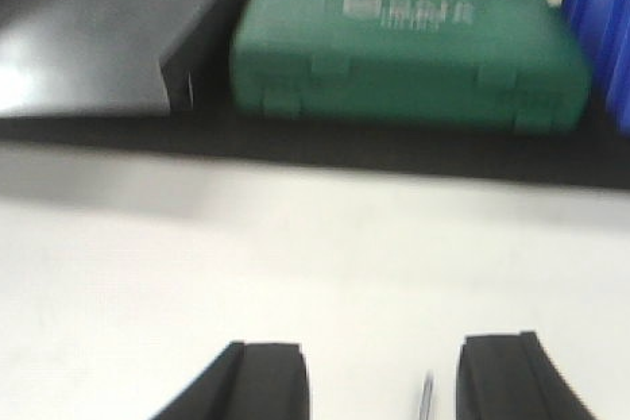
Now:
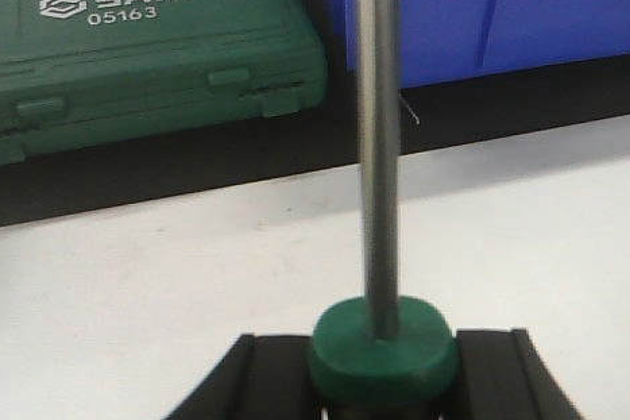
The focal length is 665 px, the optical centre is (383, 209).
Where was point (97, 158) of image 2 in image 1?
[358, 129]
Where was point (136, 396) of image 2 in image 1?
[352, 323]
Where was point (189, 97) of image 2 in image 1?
[453, 90]
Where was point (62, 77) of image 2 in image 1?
[355, 46]
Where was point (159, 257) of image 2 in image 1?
[392, 221]
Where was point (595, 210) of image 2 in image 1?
out of view
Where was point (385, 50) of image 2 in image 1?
moved
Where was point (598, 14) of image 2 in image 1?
out of view
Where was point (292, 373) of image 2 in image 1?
on the gripper
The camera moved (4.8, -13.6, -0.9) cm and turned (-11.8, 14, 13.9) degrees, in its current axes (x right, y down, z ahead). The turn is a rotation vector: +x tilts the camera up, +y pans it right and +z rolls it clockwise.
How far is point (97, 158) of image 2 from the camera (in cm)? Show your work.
Same point in image 1: (358, 129)
Lens distortion: small
Corrected for the turn = (358, 129) rotated by (11.8, -14, -13.9) degrees = (148, 8)
Disparity in y = 8 - 158 = -150 px
Pixels from centre = 8 - 209 = -201 px
Depth = (focal length · move down - pixels from centre · move ahead) / disparity = (665 · (-13.6) - (-201) · (-0.9)) / (-150) = (-9044 - 180.9) / (-150) = -9224.9 / (-150) = 61.5 cm
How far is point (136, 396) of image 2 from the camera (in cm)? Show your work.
Same point in image 1: (352, 323)
Lens distortion: small
Corrected for the turn = (352, 323) rotated by (11.8, -14, -13.9) degrees = (200, 212)
Disparity in y = 212 - 396 = -184 px
Pixels from centre = 212 - 209 = 3 px
Depth = (focal length · move down - pixels from centre · move ahead) / disparity = (665 · (-13.6) - 3 · (-0.9)) / (-184) = (-9044 - (-2.7)) / (-184) = -9041.3 / (-184) = 49.1 cm
